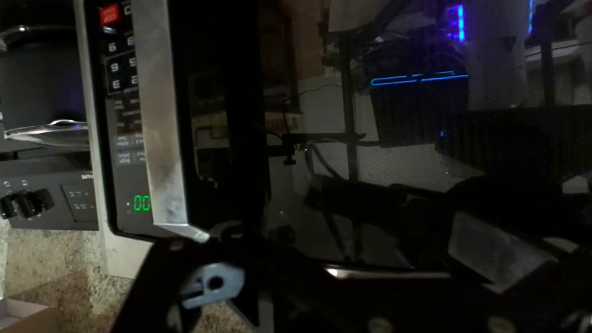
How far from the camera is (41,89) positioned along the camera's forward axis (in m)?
0.341

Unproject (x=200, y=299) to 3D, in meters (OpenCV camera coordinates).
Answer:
(-0.032, 0.043, 0.110)

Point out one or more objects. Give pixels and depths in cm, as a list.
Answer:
- handle (160, 115): 16.9 cm

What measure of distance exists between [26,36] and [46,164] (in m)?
0.508

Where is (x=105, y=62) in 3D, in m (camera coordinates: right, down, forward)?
(-0.139, -0.076, 0.245)

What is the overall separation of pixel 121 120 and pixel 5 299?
1.174m

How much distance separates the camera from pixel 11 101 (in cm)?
34.9

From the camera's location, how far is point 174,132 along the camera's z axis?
166 millimetres

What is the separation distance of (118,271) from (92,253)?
2.326 ft

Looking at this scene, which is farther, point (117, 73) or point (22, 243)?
point (22, 243)

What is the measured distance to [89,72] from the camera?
0.817ft

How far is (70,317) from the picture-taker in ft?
2.959

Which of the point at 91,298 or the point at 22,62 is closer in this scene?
the point at 22,62

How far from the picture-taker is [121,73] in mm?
240

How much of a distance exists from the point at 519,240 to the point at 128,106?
0.783ft

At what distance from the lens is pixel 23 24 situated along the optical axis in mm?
322

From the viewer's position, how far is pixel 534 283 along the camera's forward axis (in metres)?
0.085

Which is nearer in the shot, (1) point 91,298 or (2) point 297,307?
(2) point 297,307
